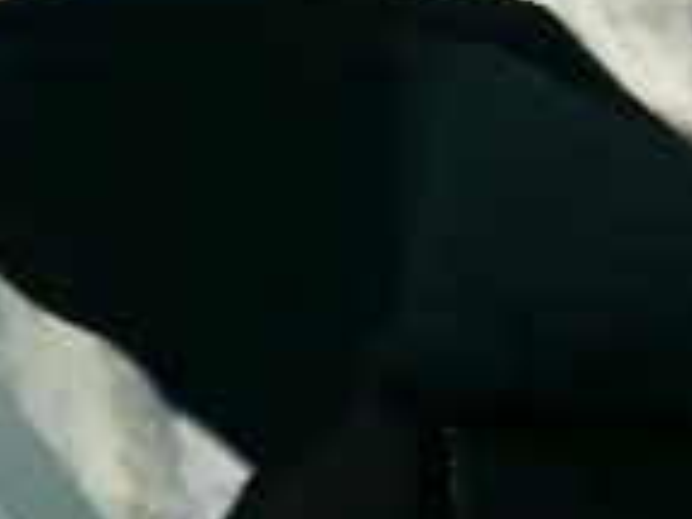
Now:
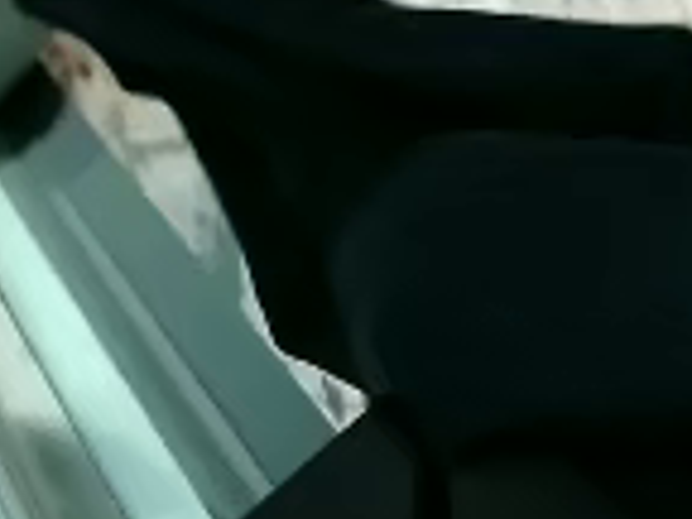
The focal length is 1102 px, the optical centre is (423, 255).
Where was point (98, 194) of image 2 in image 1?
out of view
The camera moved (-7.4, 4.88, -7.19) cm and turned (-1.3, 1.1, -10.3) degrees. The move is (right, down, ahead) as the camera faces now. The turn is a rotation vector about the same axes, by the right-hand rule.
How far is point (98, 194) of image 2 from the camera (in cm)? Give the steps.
Same point in image 1: out of view, so can't triangulate
Depth by eye ≈ 70.4 cm
